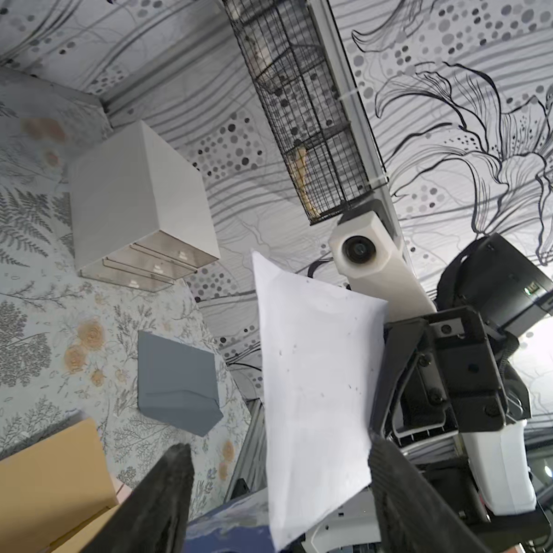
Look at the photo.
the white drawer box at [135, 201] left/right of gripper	Left
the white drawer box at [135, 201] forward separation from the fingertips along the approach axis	353 millimetres
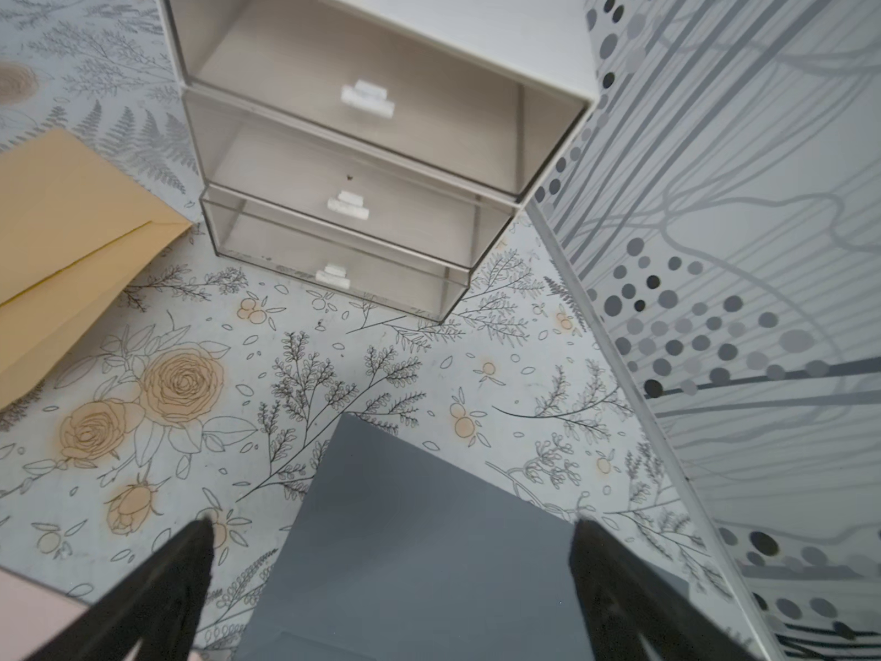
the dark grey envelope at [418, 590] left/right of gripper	Right
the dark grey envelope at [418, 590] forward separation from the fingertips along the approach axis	44 millimetres
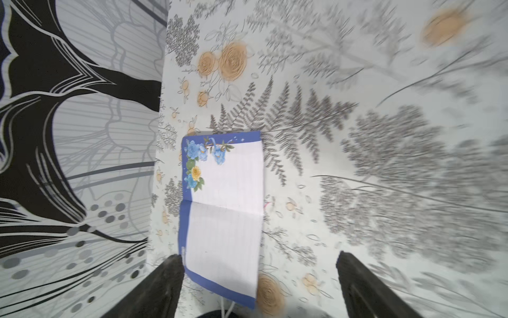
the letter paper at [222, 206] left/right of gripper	Left
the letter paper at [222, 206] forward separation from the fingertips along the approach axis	110 millimetres
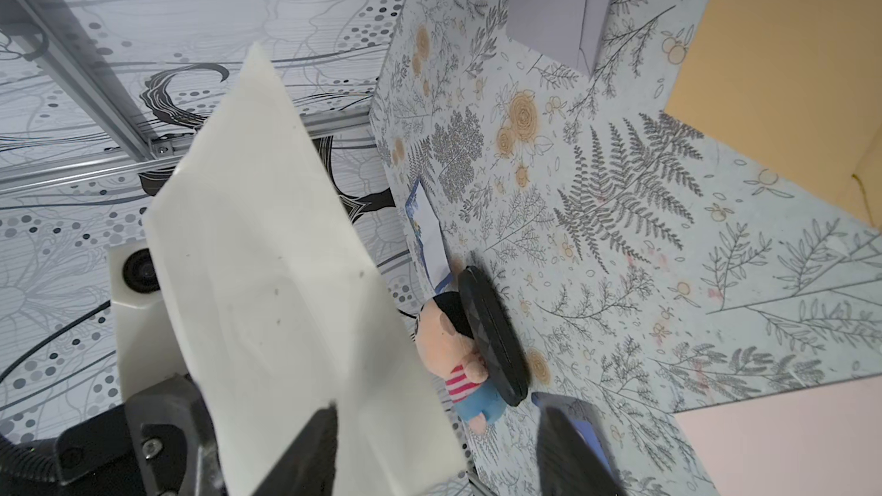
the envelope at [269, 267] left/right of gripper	Left
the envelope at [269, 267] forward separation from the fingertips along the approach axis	39 millimetres
